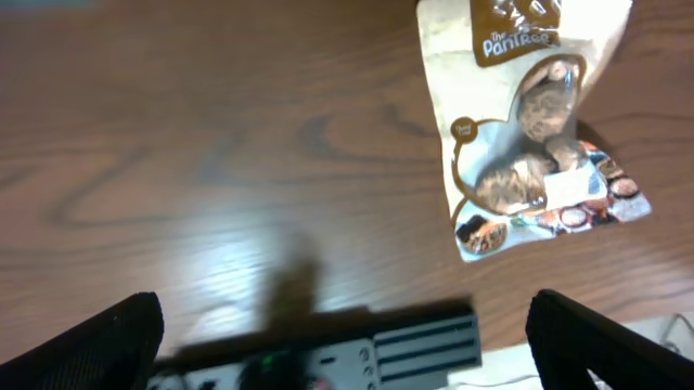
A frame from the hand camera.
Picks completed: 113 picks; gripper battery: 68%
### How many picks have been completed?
113 picks have been completed.

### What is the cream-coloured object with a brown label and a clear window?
It is a food pouch with brown, lumpy contents.

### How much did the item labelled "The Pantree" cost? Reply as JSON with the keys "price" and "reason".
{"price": null, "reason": "The photo can't show what it cost."}

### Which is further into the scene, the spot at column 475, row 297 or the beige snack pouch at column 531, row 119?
the spot at column 475, row 297

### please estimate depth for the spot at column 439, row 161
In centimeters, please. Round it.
~32 centimetres

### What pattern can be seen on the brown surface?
Dark wood grain

